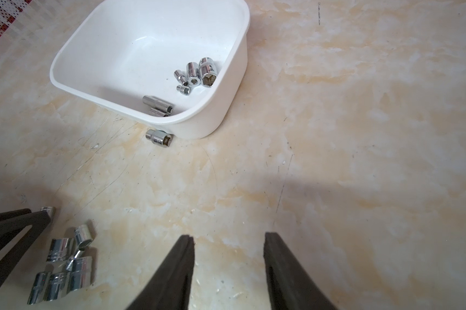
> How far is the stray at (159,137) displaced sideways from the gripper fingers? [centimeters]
left by 8.2 centimeters
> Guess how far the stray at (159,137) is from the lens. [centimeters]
22.1 centimeters
